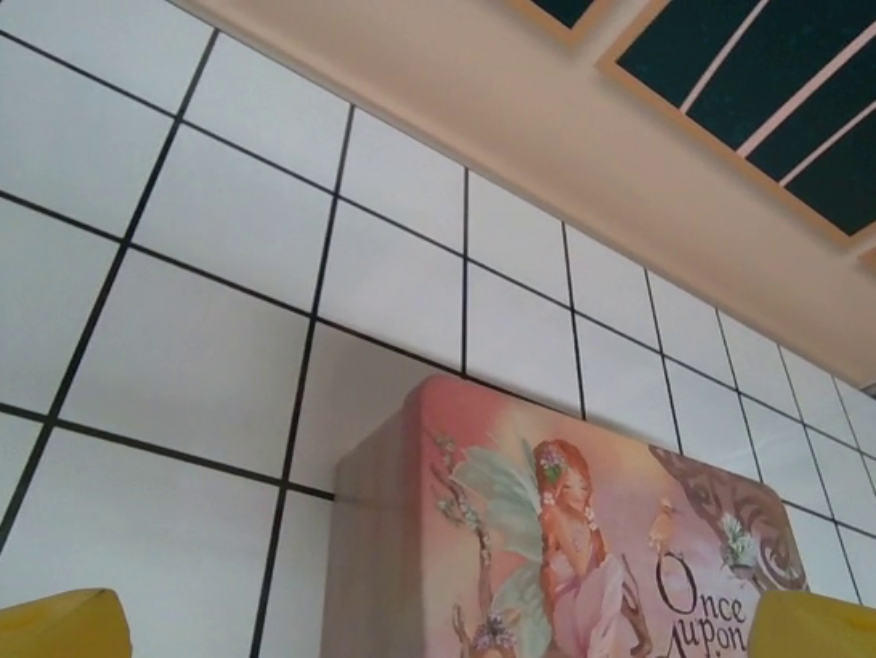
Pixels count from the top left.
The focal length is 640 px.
Prompt: For this image, determine the depth of the pink picture-printed tin box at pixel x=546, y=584. No need to be exact. Answer in a sentence.
Response: The camera is separated from the pink picture-printed tin box by 9 inches.

Prompt: Is the robot's tool lined up with the pink picture-printed tin box, allowing 2 inches of error?
Response: no

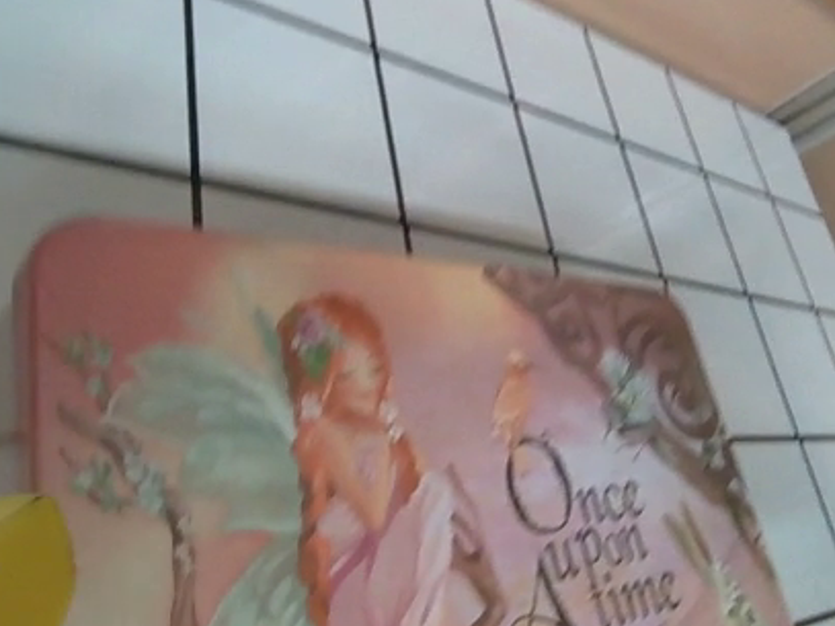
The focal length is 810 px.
Prompt: For this image, determine the depth of the pink picture-printed tin box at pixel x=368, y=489. No need to be exact. Answer in a sentence.
Response: The camera is separated from the pink picture-printed tin box by 8 inches.

Prompt: Is the robot's tool lined up with the pink picture-printed tin box, allowing 2 inches of error?
Response: no

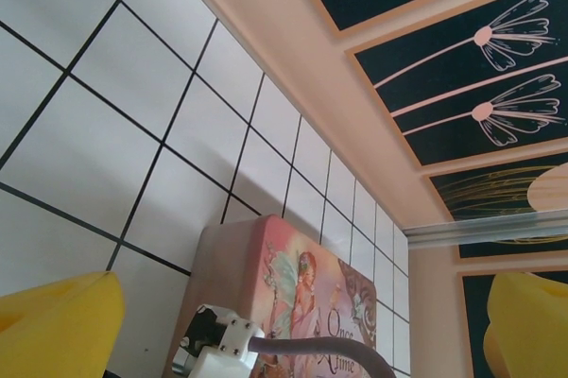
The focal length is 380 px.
Prompt: For this image, determine the depth of the pink picture-printed tin box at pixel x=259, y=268. No need to be exact. Answer in a sentence.
Response: The camera is separated from the pink picture-printed tin box by 12 inches.

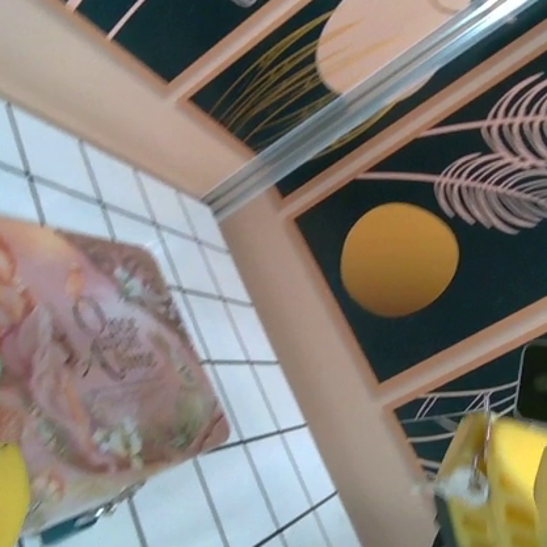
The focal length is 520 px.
Prompt: For this image, determine the depth of the pink picture-printed tin box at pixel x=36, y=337. No need to be exact. Answer in a sentence.
Response: The camera is separated from the pink picture-printed tin box by 11 inches.

